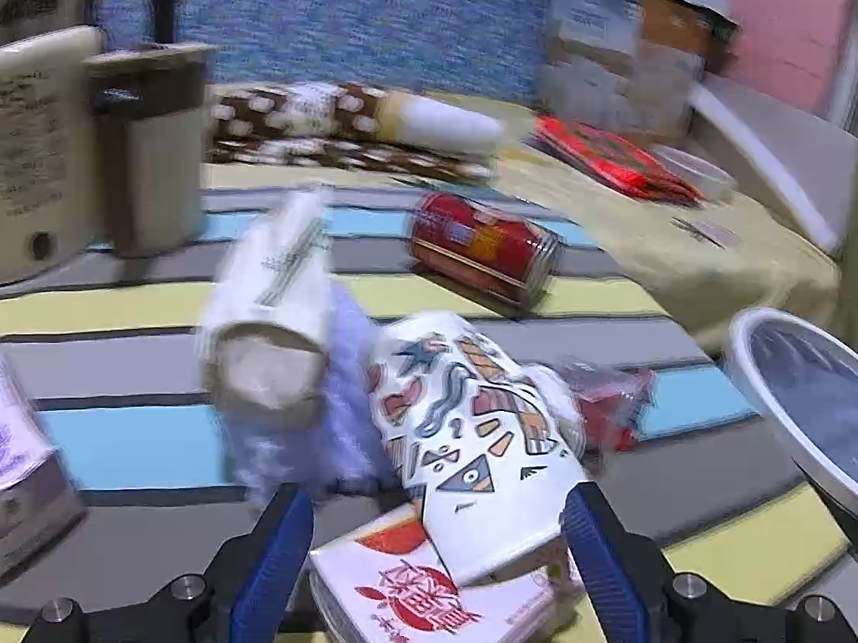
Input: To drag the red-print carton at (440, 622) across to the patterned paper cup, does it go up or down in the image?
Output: Up
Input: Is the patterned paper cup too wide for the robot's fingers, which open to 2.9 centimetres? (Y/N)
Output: Y
